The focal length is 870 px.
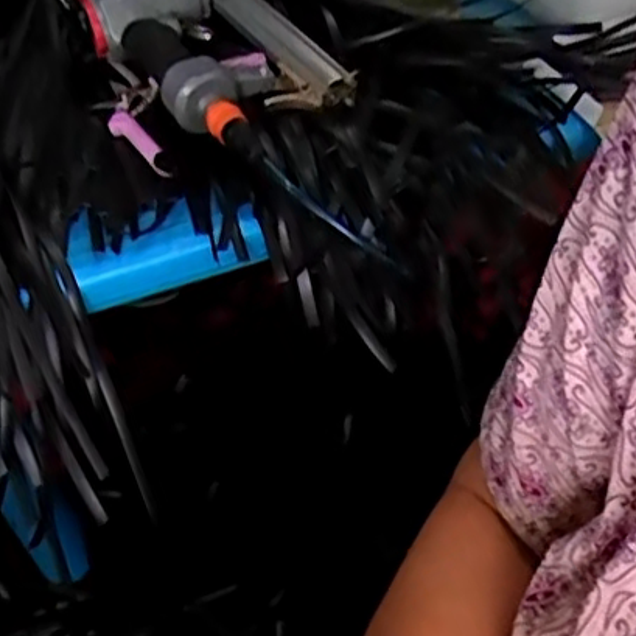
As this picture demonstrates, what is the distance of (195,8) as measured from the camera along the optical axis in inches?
30.24

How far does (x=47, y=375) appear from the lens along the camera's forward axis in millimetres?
600

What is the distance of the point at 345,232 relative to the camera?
609 millimetres

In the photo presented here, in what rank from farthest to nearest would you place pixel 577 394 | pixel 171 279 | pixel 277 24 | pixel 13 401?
1. pixel 277 24
2. pixel 171 279
3. pixel 13 401
4. pixel 577 394

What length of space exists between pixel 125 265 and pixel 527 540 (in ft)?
1.23

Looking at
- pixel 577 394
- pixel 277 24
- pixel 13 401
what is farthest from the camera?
pixel 277 24

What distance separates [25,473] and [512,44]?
504 mm

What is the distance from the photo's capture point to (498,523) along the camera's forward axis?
0.36 m

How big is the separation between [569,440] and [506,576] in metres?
0.08

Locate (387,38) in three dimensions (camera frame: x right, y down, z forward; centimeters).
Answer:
(5.8, -23.3, 73.2)

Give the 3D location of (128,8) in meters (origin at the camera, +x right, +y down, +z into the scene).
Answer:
(-0.156, -0.254, 0.717)

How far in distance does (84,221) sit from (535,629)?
0.48 m

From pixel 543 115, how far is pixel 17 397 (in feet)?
1.41

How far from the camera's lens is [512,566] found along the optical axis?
0.34 metres

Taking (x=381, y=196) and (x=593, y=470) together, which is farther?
(x=381, y=196)

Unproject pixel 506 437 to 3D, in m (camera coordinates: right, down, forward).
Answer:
(0.073, 0.047, 0.342)

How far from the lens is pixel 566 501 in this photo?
1.034 ft

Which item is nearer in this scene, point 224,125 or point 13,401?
point 13,401

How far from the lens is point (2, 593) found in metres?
0.93

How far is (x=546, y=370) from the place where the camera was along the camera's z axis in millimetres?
302

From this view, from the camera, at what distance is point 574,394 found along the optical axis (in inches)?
11.08

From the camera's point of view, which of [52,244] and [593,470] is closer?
[593,470]

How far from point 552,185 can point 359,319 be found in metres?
0.20
